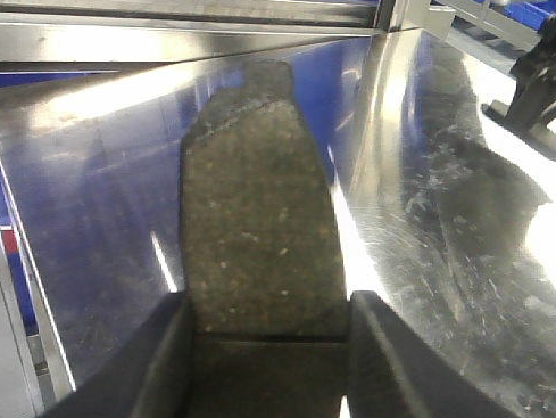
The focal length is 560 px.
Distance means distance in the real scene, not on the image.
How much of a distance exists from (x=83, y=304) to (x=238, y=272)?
293 millimetres

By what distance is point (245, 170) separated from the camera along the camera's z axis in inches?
4.24

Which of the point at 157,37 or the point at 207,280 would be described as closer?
the point at 207,280

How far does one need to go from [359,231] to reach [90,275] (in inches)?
8.28

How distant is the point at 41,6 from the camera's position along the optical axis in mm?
583

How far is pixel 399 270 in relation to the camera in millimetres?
430

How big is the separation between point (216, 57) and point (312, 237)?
61.2 cm

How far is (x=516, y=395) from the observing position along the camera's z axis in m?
0.357

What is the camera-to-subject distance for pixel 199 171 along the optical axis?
107 mm

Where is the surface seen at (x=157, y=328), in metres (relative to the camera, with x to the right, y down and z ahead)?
(-0.021, 0.021, 0.098)

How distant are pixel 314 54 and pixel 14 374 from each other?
597 millimetres

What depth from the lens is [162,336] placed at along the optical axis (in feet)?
0.311

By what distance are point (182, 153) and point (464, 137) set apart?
0.541m

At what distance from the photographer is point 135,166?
49.2cm

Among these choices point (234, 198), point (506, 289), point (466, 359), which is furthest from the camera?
point (506, 289)

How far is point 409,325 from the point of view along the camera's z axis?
1.280 ft

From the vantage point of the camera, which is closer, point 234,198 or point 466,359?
point 234,198

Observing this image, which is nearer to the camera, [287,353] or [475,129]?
[287,353]

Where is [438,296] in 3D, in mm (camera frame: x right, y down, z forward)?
(117, 64, 414)

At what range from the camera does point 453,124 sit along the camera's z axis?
2.032ft

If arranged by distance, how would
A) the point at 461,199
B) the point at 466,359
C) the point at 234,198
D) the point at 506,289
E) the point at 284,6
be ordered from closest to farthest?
the point at 234,198 < the point at 466,359 < the point at 506,289 < the point at 461,199 < the point at 284,6

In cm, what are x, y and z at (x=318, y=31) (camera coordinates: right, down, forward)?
(5.6, -24.6, 76.9)

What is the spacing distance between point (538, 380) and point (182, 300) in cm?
32.9
